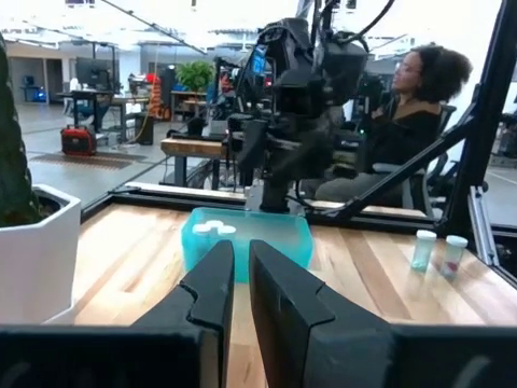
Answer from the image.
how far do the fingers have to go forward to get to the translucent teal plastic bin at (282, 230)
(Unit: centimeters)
Estimated 38.8 cm.

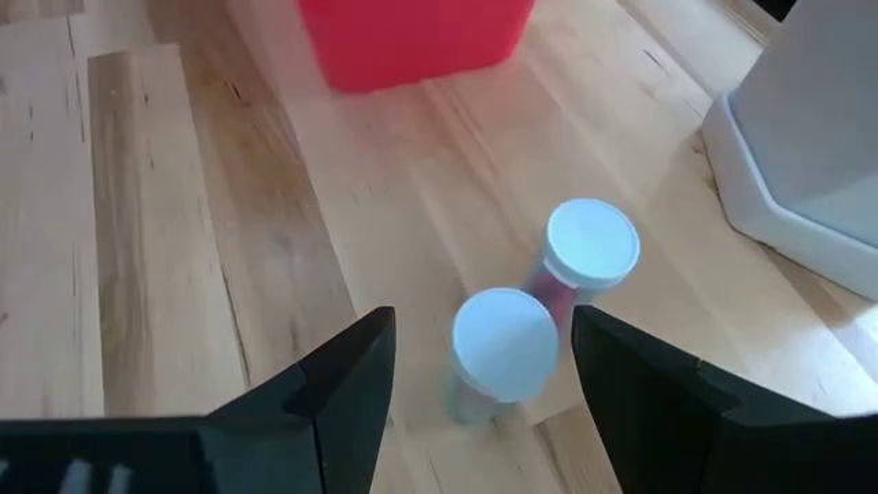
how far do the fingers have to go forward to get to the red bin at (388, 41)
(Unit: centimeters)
Estimated 13.1 cm.

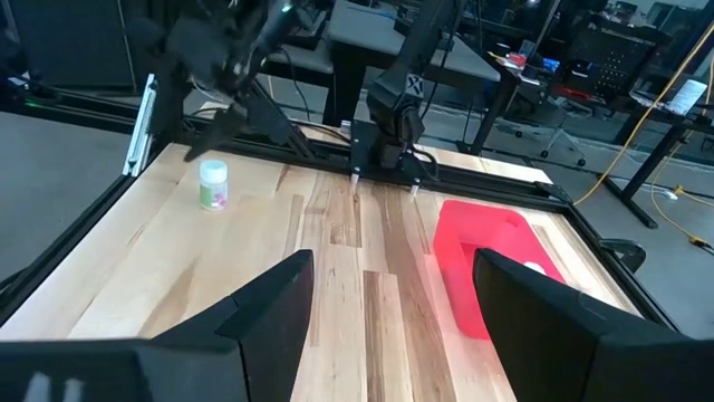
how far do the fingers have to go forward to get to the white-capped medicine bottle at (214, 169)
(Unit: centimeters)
Estimated 32.9 cm.

